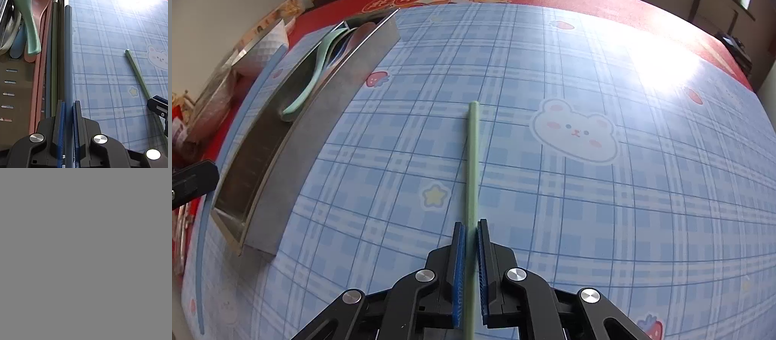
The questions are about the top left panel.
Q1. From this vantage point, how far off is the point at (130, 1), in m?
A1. ~0.364 m

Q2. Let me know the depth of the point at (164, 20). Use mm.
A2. ~381 mm

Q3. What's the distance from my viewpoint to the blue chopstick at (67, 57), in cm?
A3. ~13.5 cm

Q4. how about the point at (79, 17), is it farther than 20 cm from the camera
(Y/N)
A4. Y

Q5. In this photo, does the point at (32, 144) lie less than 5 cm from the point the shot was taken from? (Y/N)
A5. N

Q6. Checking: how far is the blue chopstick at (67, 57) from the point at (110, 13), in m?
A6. ~0.225 m

